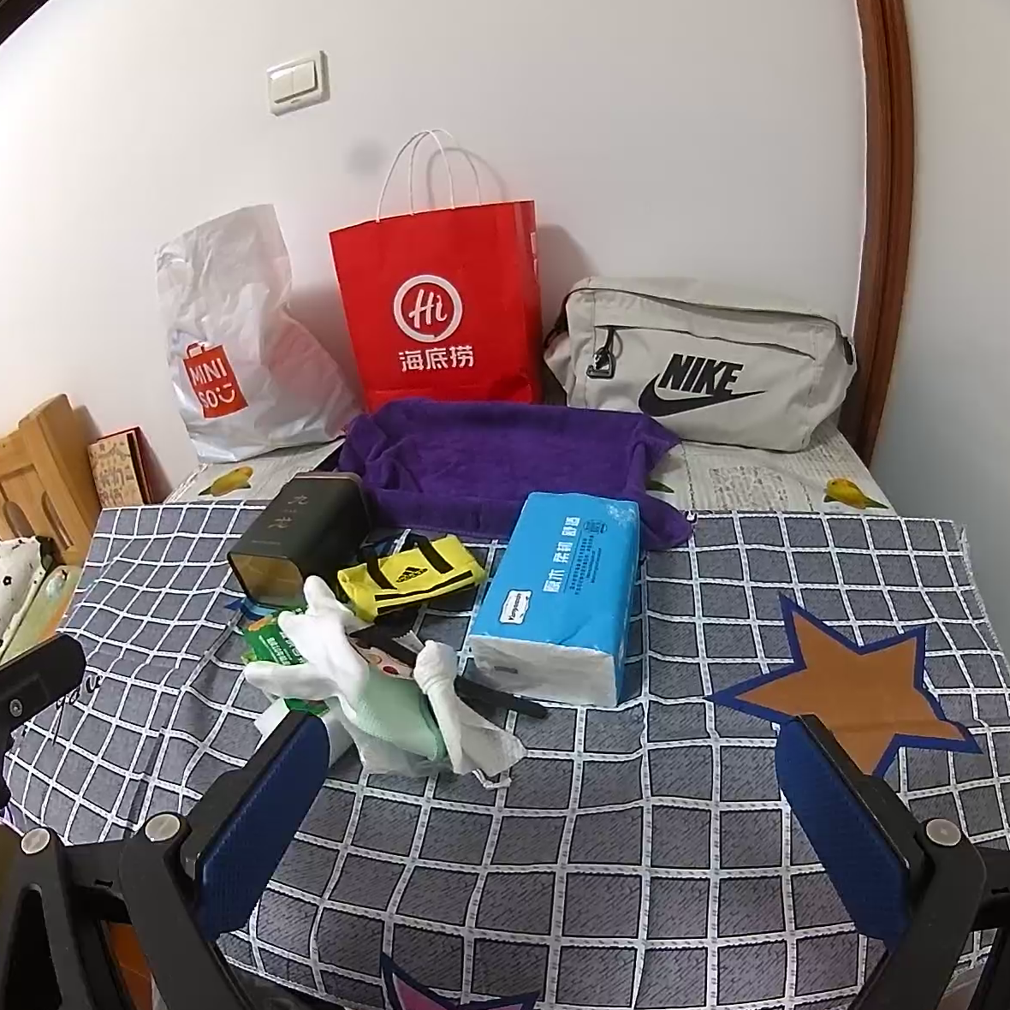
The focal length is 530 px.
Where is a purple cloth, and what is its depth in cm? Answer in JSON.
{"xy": [435, 466], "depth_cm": 56.2}
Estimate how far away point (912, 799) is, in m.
0.247
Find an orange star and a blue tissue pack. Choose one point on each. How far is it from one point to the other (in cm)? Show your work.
Orange star: at (872, 698), depth ≈ 30.6 cm
Blue tissue pack: at (549, 632), depth ≈ 30.4 cm
Difference in the image plane ≈ 22.8 cm
Depth difference = 30.6 - 30.4 = 0.2 cm
Distance = √(difference in the image plane² + depth difference²) = √(22.8² + 0.2²) = 22.8 cm
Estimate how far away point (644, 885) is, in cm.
22.6
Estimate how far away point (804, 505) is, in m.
0.484
